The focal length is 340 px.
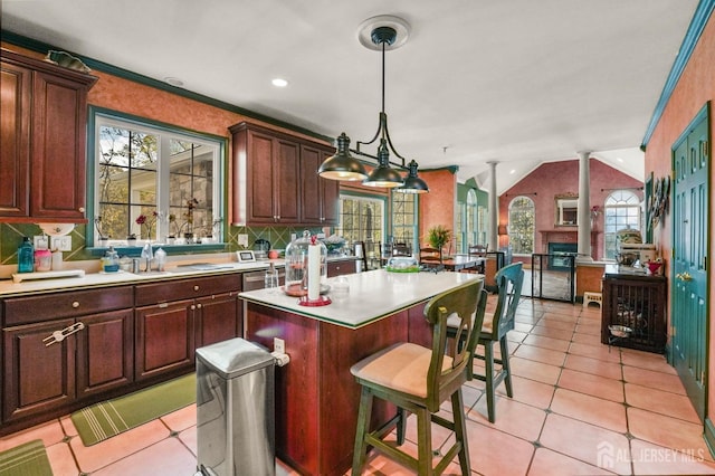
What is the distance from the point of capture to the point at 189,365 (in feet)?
9.75

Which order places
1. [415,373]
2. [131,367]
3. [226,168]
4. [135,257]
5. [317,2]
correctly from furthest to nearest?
[226,168]
[135,257]
[131,367]
[317,2]
[415,373]

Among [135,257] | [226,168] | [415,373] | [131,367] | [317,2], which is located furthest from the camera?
[226,168]

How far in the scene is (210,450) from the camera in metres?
1.72

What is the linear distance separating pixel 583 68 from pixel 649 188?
9.27 feet

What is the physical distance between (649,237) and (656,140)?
1330 millimetres

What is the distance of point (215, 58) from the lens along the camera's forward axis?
2846 millimetres

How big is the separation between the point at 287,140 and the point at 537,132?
3.66 meters

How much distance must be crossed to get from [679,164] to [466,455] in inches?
125

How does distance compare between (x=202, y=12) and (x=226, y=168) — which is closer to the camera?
(x=202, y=12)

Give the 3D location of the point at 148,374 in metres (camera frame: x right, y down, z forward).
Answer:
(-1.67, 1.09, 2.69)

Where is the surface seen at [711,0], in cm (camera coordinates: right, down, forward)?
(216, -145, 207)

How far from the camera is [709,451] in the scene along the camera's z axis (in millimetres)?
1991

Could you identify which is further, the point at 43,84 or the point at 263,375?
the point at 43,84

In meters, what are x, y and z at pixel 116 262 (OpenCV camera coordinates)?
(-2.11, 0.21, 2.96)

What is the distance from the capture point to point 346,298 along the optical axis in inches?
77.1

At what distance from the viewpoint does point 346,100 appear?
12.3ft

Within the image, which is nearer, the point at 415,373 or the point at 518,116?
the point at 415,373

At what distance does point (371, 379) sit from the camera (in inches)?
62.7

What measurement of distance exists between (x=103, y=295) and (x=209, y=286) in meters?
0.79

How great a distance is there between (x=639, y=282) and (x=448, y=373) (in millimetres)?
3330

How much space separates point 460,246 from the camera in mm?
9172

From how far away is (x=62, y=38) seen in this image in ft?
8.42
